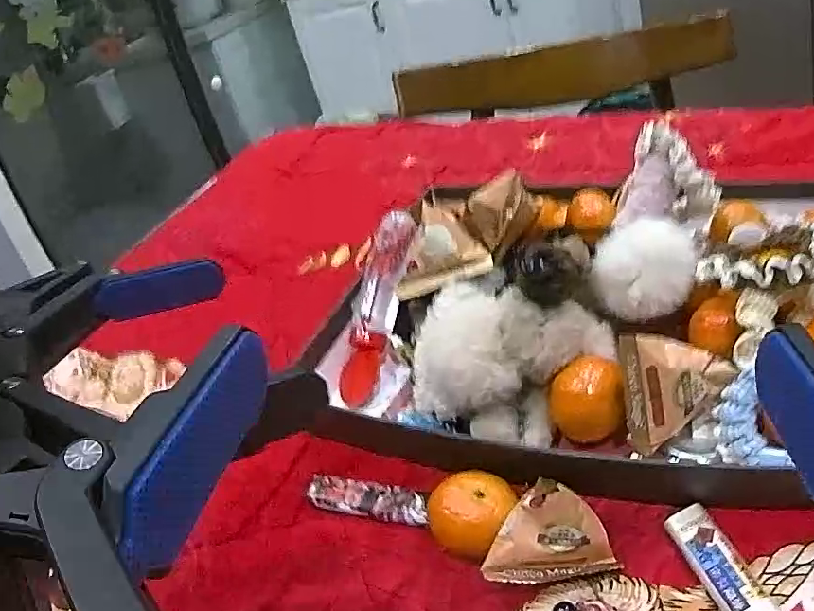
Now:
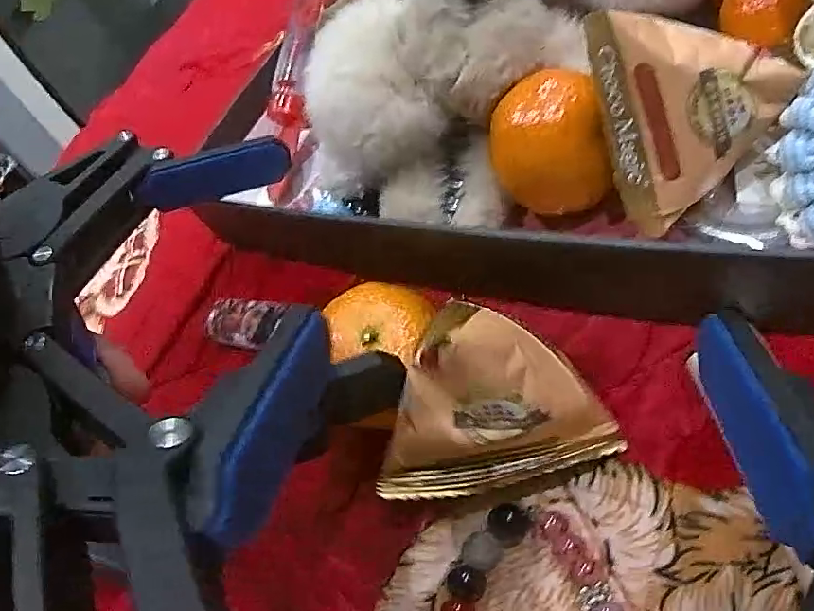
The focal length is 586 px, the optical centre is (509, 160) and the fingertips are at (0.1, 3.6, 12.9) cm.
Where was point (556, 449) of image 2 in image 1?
[589, 565]
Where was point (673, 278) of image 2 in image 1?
[655, 479]
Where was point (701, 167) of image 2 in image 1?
[676, 420]
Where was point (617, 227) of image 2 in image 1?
[621, 449]
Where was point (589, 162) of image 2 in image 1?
[612, 413]
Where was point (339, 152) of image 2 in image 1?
[445, 394]
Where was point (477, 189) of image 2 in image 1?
[535, 423]
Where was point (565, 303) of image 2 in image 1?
[589, 491]
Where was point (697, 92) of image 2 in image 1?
[678, 382]
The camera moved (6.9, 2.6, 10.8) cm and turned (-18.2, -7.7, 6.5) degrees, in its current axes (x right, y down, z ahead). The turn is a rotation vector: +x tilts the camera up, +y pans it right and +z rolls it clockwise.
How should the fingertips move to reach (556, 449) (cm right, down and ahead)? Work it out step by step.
Same point in image 1: (589, 565)
Lens distortion: too large to triangulate
Estimated depth ≈ 12.7 cm
Right of the camera ≈ 1.1 cm
Down from the camera ≈ 6.9 cm
From the fingertips = (right, down, depth) − fingertips = (1.1, 6.9, 12.7) − (0.1, 3.6, 12.9) = (1.0, 3.3, -0.2) cm
Between the fingers? no
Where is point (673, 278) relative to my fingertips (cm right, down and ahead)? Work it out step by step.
Same point in image 1: (655, 479)
Lens distortion: too large to triangulate
Estimated depth ≈ 12.5 cm
Right of the camera ≈ 3.7 cm
Down from the camera ≈ 2.6 cm
From the fingertips = (right, down, depth) − fingertips = (3.7, 2.6, 12.5) − (0.1, 3.6, 12.9) = (3.6, -1.0, -0.4) cm
Between the fingers? maybe
